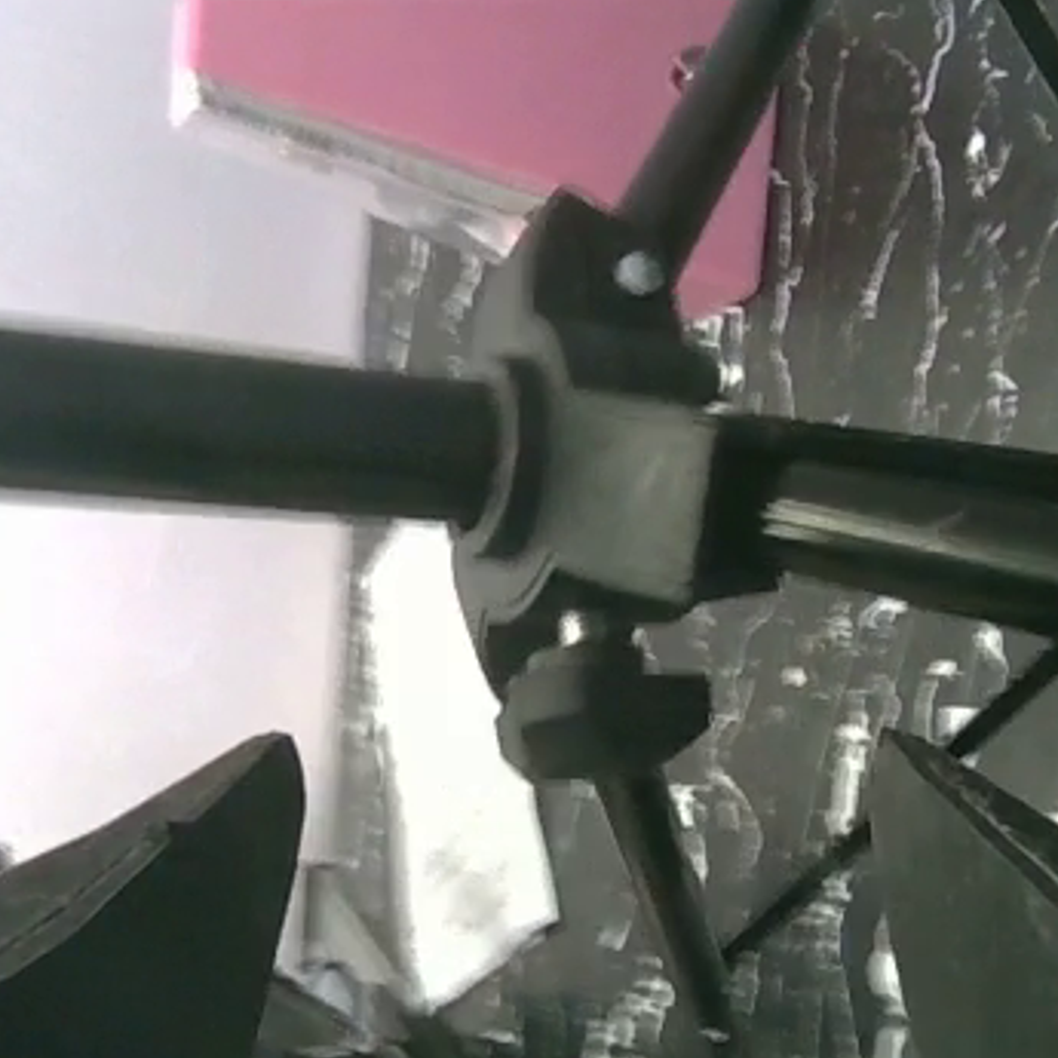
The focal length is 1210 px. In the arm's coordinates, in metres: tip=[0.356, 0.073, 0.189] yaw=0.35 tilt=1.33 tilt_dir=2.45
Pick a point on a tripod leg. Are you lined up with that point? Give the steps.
Tripod leg: at (700, 145)
Where the gripper would land if lowered straight down: (584, 760)
Offset right in the image ≈ -0.009 m, after correcting for the viewing angle (in raw pixels, the point is right of the landing spot)
Offset up in the image ≈ 0.091 m
Image right, in the arm's axes = (cos(yaw), sin(yaw)) = (cos(0.35), sin(0.35)) = (0.939, 0.343)
Image up, in the arm's axes = (-sin(yaw), cos(yaw)) = (-0.343, 0.939)
Move = offset right × image right + offset up × image up = -0.009 × (0.939, 0.343) + 0.091 × (-0.343, 0.939) = (-0.040, 0.082) m
Goal = tip + move = (0.356, 0.073) + (-0.040, 0.082) = (0.316, 0.155) m
Length of the move = √((-0.040)² + 0.082²) = 0.091 m
Lined up (within 0.02 m)? 0.091 ≥ 0.02, so no
